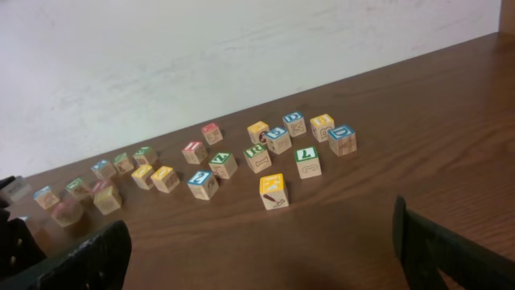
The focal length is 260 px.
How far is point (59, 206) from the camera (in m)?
0.434
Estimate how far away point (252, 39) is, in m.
0.552
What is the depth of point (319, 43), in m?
0.567
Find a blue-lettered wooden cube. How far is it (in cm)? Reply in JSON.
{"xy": [342, 134], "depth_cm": 37.1}
